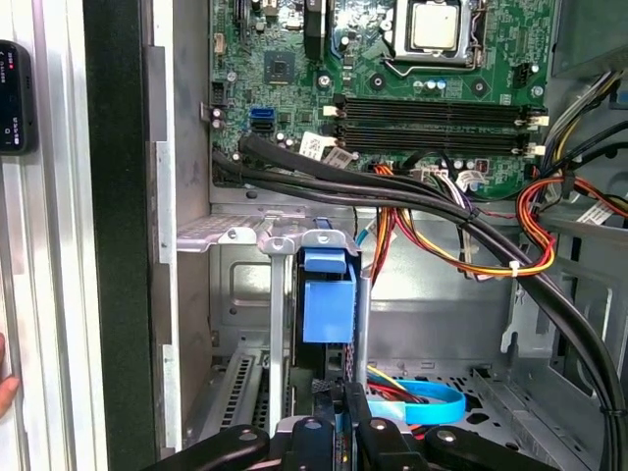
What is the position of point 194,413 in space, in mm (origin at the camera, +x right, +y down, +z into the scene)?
(-74, 107, 238)

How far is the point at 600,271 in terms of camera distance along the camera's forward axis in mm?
232

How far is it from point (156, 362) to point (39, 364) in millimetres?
258

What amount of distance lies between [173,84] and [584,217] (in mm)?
271

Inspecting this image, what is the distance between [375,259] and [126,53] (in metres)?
0.17

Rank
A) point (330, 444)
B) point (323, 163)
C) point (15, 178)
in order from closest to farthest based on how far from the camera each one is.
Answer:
point (330, 444), point (323, 163), point (15, 178)

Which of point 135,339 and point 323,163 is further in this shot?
point 323,163

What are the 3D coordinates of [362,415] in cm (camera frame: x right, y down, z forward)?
(1.5, 5.4, 11.9)

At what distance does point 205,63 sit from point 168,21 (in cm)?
14.7

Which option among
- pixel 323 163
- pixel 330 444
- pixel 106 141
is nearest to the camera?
pixel 330 444

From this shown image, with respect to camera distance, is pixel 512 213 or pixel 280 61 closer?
pixel 280 61

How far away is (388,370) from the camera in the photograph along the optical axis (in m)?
0.33

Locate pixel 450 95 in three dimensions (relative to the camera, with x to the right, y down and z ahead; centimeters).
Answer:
(10.1, -10.7, 28.6)

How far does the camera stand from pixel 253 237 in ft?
0.51

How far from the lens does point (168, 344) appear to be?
0.15m

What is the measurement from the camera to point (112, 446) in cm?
14.9

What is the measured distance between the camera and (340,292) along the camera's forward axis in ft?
0.53

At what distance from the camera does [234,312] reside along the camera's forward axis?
1.058 feet

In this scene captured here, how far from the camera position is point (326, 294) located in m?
0.16

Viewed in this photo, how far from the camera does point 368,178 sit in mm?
227

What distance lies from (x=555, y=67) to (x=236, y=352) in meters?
0.34

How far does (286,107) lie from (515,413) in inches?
10.96

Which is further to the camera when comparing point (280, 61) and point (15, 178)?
point (15, 178)
